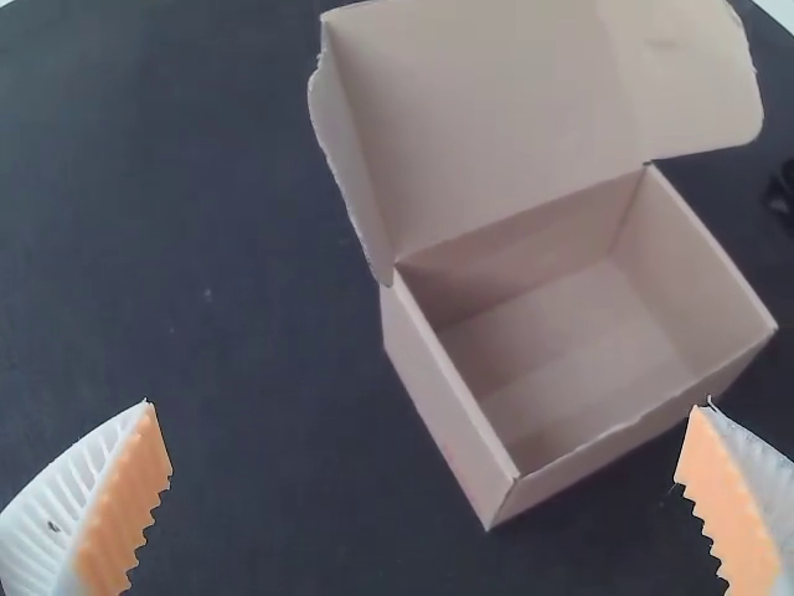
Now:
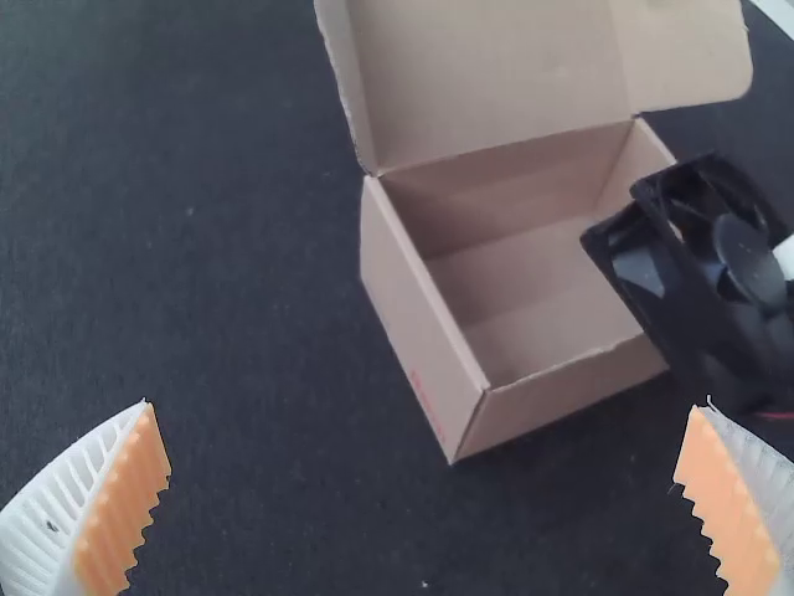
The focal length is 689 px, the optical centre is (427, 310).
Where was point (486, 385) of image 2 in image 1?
[516, 474]
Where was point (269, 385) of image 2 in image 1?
[305, 467]
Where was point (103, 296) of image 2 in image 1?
[130, 387]
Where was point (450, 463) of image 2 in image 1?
[487, 530]
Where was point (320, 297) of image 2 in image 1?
[346, 373]
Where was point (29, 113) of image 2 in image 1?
[30, 193]
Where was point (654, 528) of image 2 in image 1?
[684, 569]
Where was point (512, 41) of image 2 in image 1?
[517, 105]
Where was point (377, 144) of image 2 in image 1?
[389, 231]
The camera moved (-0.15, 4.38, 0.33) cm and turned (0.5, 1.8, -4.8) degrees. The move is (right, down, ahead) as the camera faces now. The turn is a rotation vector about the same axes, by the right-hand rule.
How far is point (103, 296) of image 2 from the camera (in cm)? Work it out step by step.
In image 1: (130, 387)
Lens distortion: too large to triangulate
Estimated depth ≈ 37.5 cm
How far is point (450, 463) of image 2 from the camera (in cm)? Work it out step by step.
In image 1: (487, 530)
Lens distortion: too large to triangulate
Estimated depth ≈ 34.9 cm
